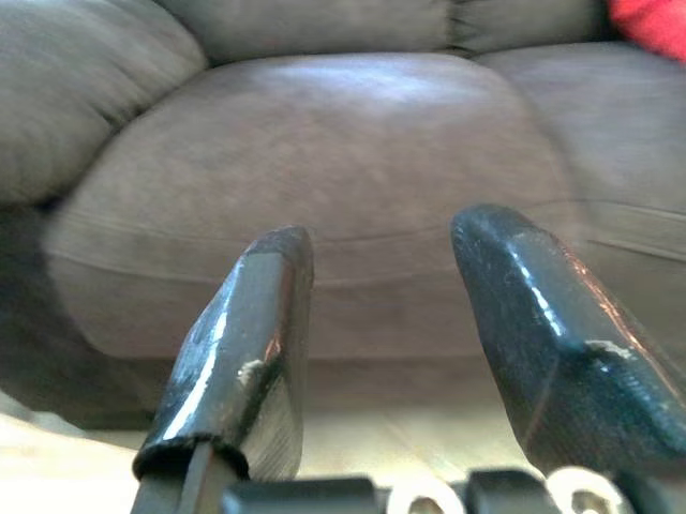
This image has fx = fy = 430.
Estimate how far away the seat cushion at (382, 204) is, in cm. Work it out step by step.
Actual size ≈ 47.1 cm
Edges: (59, 209), (565, 202)
Size in the image = √((565 - 59)² + (209 - 202)²) = 506 px
Depth = focal length · actual size / size in the image = 430 · 47.1 / 506 = 40.0 cm
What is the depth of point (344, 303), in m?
0.413
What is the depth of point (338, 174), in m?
0.404
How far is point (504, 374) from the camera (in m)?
0.075
